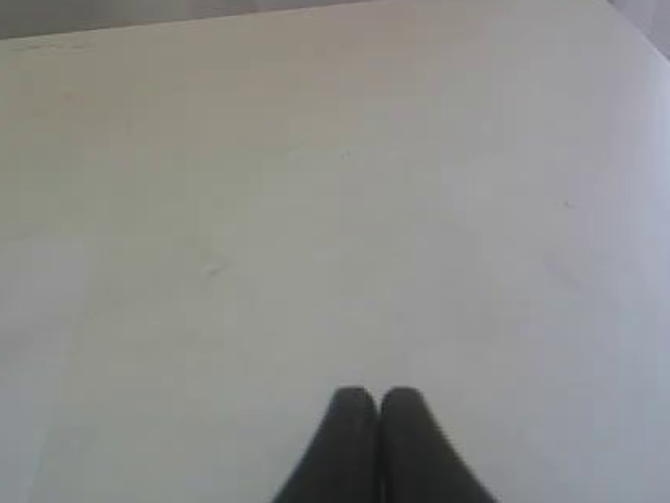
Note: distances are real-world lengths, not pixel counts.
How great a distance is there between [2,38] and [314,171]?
45.3cm

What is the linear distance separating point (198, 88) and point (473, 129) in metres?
0.220

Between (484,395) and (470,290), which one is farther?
(470,290)

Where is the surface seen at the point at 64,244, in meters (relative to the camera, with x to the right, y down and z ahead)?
(-0.152, -0.004, 0.448)

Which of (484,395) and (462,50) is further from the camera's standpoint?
(462,50)

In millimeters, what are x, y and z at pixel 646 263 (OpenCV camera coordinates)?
(157, 6, 390)

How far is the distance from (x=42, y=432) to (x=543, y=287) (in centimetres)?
23.7

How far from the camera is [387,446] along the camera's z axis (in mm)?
98

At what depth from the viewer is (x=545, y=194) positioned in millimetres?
448

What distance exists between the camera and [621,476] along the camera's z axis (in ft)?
0.959

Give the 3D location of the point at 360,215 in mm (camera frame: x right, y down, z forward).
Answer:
(15, -21, 447)

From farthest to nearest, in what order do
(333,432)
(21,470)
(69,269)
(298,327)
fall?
1. (69,269)
2. (298,327)
3. (21,470)
4. (333,432)

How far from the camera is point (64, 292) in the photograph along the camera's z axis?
1.352 feet

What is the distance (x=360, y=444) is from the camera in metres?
0.098

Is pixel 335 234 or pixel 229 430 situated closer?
pixel 229 430

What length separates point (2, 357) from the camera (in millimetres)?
376

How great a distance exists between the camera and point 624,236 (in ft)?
1.345

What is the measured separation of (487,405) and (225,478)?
0.110 meters

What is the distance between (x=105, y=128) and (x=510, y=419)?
371mm

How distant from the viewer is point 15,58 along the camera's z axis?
0.683 meters

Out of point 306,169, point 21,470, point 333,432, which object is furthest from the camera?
point 306,169

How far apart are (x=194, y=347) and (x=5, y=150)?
0.263m

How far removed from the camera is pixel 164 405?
13.49 inches
